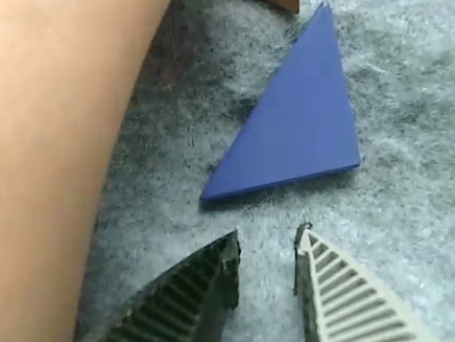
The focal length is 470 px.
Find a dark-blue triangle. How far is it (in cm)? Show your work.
Pixel: (297, 135)
Endpoints: (260, 99), (359, 161)
Span in pixels = sqrt((359 - 260)^2 + (161 - 99)^2) = 117 px
True span ≈ 3.3 cm
Distance = focal length * true span / span in pixels = 470 * 3.3 / 117 = 13.3 cm
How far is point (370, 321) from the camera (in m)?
0.091
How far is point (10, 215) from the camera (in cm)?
8.2
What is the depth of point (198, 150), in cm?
14.4
